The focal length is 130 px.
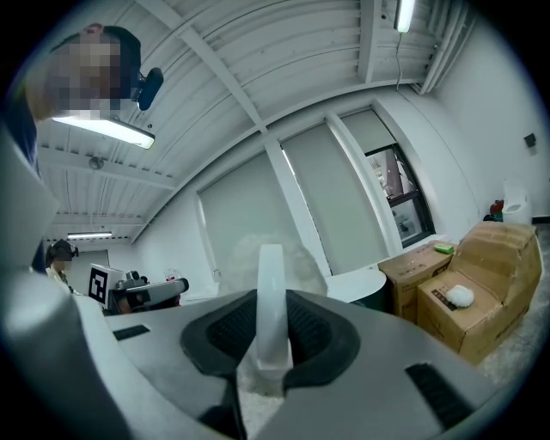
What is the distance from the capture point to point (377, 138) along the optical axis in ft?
4.351

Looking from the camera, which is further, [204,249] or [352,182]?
[204,249]

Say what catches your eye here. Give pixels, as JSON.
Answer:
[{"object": "flat white handle", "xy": [271, 292]}]

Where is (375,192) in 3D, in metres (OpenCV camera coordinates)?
(1.112, -0.340, 1.210)

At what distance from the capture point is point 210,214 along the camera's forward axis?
6.791 ft

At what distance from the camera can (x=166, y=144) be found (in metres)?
1.293

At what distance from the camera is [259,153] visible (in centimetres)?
180.8

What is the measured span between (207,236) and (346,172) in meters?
2.313

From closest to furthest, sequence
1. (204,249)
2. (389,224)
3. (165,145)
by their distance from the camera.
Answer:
(389,224)
(165,145)
(204,249)

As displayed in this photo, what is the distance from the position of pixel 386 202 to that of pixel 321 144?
109.6 cm

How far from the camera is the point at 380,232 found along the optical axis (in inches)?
52.28

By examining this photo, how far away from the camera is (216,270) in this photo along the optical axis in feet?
6.177

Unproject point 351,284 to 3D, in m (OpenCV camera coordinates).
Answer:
(0.706, 0.566, 1.035)

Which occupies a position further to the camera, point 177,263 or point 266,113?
point 177,263

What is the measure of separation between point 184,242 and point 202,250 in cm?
50.9

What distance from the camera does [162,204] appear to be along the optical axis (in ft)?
7.082

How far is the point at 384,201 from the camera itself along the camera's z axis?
117.1cm

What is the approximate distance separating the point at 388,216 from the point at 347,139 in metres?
1.008
